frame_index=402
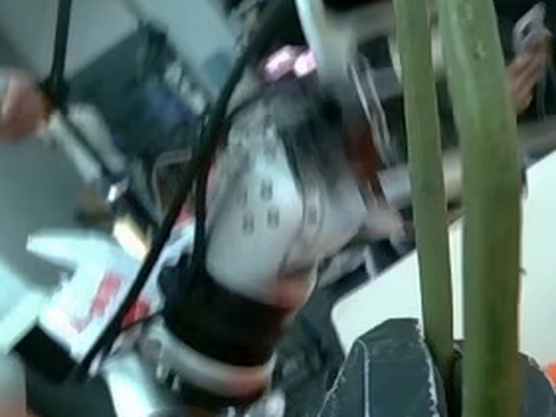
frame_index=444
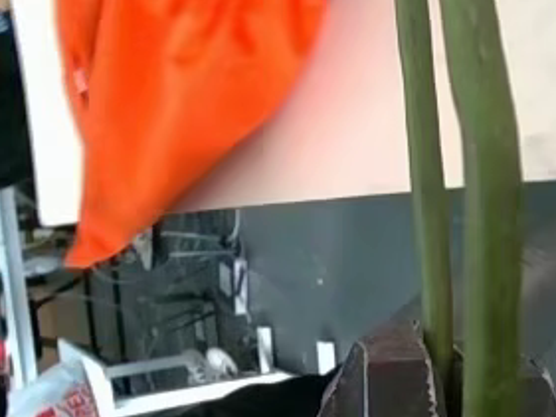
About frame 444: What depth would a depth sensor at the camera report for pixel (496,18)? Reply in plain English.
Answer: Estimated at 64 millimetres.
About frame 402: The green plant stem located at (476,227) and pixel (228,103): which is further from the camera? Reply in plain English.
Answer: Pixel (228,103) is the more distant one.
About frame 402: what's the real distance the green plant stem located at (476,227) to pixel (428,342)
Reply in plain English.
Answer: Estimated: 24 millimetres.
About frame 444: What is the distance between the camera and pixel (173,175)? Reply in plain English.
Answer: Approximately 296 millimetres.
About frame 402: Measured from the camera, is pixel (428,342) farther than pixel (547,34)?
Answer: no
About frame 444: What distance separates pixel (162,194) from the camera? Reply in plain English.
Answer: Somewhere near 308 millimetres.
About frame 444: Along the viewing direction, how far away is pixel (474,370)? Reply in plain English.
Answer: It's about 63 millimetres away.
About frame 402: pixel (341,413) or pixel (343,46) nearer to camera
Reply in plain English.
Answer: The closer one is pixel (341,413).
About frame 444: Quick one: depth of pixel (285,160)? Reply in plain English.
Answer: Depth: 269 millimetres.
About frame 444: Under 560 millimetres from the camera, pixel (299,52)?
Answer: yes
